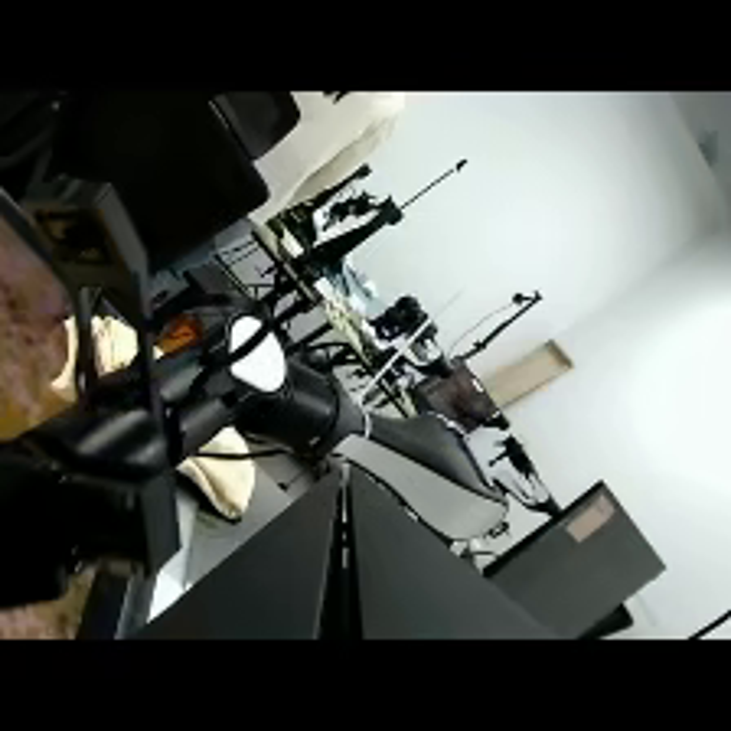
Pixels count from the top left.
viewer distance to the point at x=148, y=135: 1.6 m
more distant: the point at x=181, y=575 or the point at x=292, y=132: The point at x=292, y=132
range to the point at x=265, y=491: 1.3 m
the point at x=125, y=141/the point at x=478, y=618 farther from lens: The point at x=125, y=141
